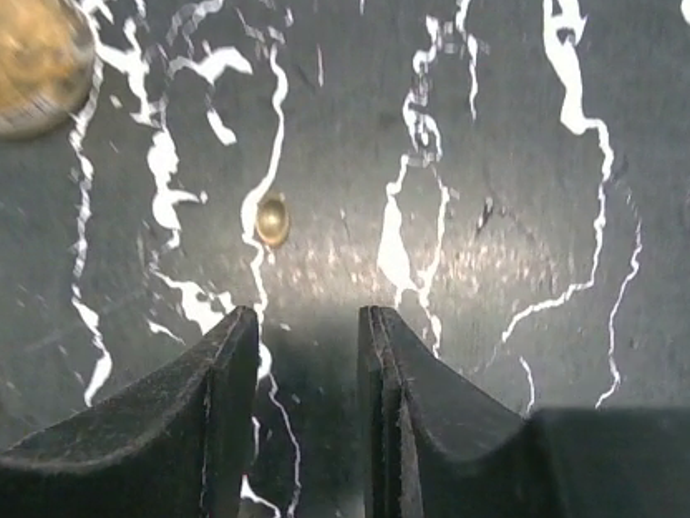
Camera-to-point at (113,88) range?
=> 198 mm
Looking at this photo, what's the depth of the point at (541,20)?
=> 204 mm
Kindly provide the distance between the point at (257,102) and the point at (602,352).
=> 128 mm
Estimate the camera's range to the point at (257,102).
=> 199 mm
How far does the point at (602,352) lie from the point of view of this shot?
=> 194 mm
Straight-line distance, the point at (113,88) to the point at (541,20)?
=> 135 mm
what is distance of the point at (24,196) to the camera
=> 194 mm
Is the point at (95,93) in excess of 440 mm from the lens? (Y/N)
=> N
